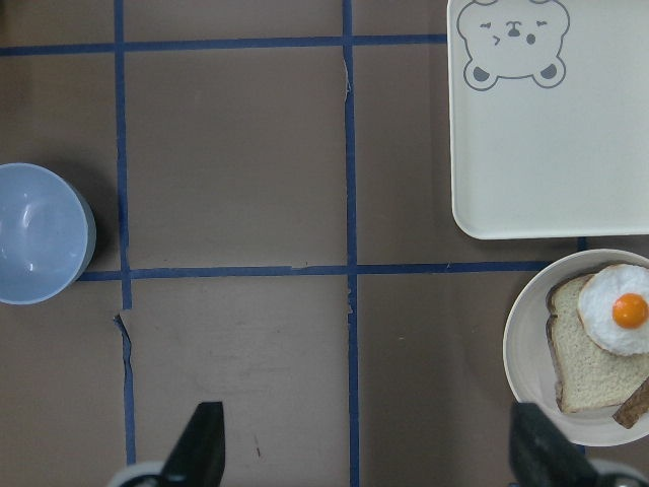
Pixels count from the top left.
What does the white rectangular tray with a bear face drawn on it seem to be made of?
Plastic
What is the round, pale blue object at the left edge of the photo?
A bowl
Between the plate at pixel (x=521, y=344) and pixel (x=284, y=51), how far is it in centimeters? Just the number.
38.3
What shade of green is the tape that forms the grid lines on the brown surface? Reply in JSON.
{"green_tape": false, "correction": "The tape forming the grid lines is blue, not green."}
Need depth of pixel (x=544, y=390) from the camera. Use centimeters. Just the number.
47.7
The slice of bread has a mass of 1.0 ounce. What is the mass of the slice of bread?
The slice of bread has a mass of 1.0 ounce.
